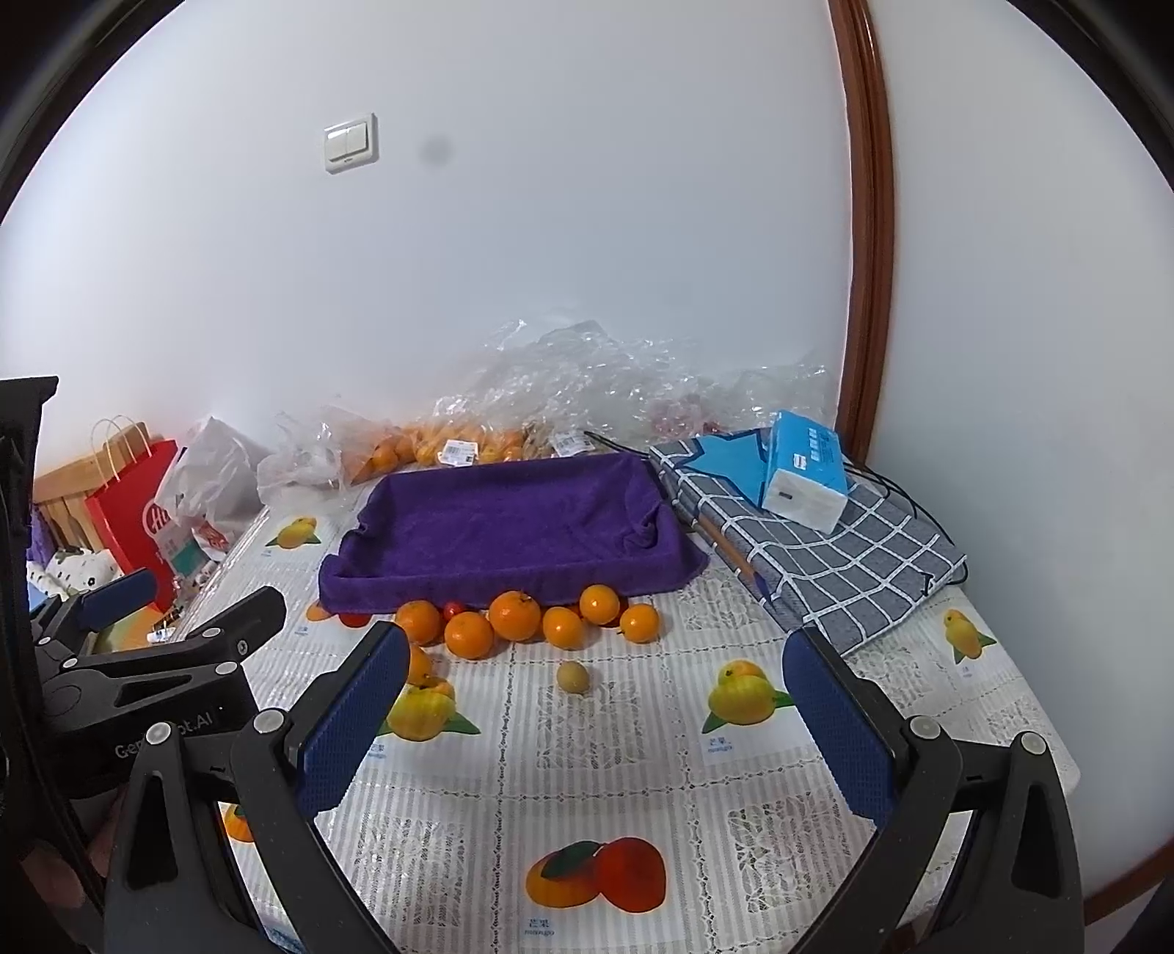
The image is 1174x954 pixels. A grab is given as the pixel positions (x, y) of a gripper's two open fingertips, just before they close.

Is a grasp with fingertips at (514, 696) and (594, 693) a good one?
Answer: No

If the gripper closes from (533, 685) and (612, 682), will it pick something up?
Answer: Yes

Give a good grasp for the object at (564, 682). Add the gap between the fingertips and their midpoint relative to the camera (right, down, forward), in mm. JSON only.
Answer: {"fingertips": [[543, 684], [601, 677]], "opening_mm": 44, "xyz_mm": [-18, 137, 324]}

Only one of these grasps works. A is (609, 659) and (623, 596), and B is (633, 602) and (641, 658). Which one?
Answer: B

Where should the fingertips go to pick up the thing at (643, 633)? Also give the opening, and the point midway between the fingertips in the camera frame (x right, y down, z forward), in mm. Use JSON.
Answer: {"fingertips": [[613, 644], [661, 613]], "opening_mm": 53, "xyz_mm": [35, 106, 363]}

